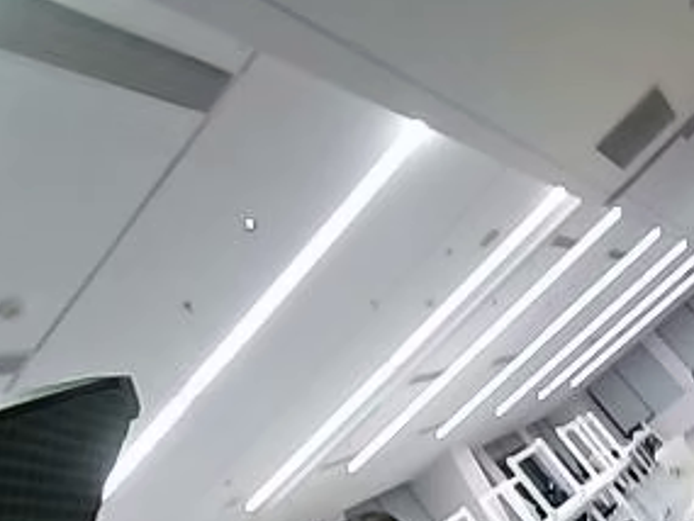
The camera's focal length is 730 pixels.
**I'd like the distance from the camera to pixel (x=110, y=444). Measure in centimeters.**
9.0

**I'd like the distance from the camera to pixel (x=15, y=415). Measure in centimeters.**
7.4

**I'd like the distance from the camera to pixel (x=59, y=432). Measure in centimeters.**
8.0

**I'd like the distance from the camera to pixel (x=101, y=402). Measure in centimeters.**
9.0

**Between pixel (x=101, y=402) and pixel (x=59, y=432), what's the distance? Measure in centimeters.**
1.0

